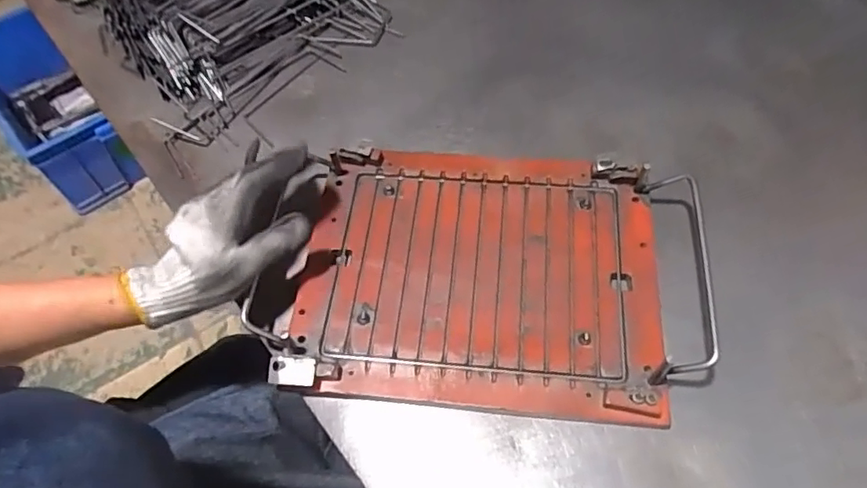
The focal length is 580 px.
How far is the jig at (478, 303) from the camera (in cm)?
49.6
